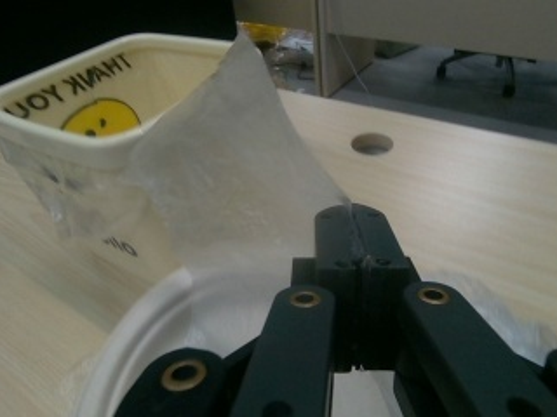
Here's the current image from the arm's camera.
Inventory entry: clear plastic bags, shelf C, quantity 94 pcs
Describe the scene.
A black gripper is holding a piece of thin, translucent material above a white container on a light wood table. To the left is a cream tub with a yellow smiley face and lettering that reads "THANK YOU". An office chair base and grey flooring can be seen in the background.

Check: the spot at <284, 80> nearer than 90cm to camera?
no

I need the actual distance from the spot at <491, 66> to the cream square plastic tub seen at <107, 105>, not the on-screen one. I need it in centimeters. Round it.
around 226cm

What's the distance to the spot at <47, 200> from the camera position? I need it in centimeters. Round it.
around 28cm

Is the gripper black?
Yes, the gripper is black.

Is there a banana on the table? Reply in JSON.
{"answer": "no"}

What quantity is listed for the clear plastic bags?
The listed quantity is 94 pcs.

